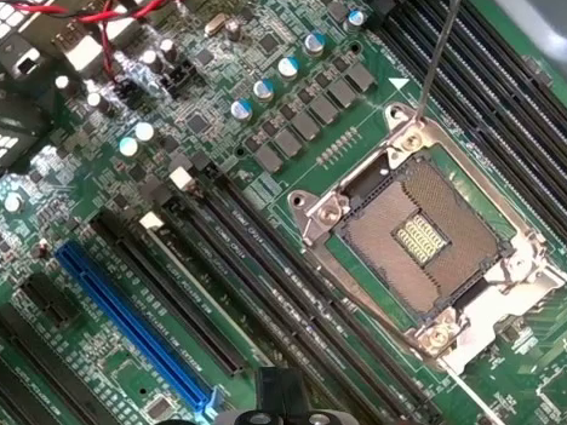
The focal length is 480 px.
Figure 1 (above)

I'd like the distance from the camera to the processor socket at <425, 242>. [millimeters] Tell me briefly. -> Roughly 211 mm.
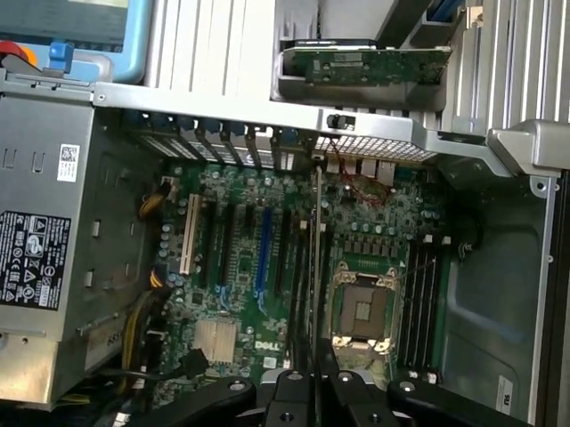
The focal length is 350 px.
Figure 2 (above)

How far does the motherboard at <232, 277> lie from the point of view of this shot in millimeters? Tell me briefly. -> 387 mm from the camera.
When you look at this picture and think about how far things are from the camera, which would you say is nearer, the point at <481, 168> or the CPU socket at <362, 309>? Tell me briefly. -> That would be the point at <481, 168>.
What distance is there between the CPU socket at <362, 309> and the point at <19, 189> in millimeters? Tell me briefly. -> About 329 mm apart.
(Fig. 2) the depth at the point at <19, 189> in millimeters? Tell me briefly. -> Close to 239 mm.
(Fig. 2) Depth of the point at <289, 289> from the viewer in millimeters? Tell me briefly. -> Looks like 386 mm.
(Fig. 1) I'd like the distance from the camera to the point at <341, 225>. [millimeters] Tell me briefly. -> Its depth is about 204 mm.
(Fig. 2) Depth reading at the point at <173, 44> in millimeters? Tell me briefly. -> 412 mm.
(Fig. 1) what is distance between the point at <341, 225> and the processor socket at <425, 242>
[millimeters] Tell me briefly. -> Just about 38 mm.
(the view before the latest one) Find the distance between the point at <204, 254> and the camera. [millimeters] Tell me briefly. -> Estimated at 205 mm.
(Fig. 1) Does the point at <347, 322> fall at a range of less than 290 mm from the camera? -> yep
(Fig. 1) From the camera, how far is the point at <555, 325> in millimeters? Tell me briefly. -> About 216 mm from the camera.
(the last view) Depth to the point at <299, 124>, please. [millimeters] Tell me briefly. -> The depth is 240 mm.
